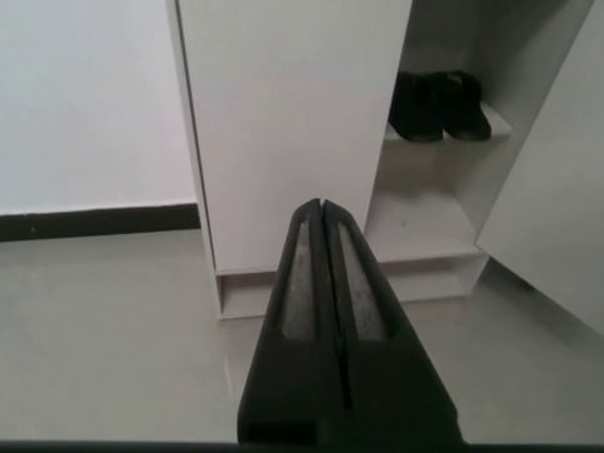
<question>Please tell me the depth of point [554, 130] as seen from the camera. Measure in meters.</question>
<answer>About 0.617 meters.</answer>
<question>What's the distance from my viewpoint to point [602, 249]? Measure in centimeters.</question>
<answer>Around 62.5 centimeters.</answer>
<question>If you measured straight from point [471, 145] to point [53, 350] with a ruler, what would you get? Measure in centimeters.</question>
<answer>I'd say 90.7 centimeters.</answer>
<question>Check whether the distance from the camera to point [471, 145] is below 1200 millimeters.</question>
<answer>Yes.</answer>
